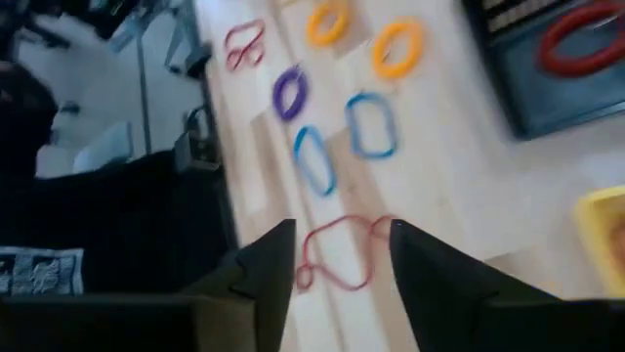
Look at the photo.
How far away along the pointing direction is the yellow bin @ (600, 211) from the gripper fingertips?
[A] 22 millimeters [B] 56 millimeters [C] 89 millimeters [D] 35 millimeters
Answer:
[B]
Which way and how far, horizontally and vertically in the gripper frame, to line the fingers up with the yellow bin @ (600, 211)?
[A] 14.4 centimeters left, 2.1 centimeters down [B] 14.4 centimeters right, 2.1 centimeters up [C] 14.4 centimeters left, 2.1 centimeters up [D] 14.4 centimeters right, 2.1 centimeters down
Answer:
[D]
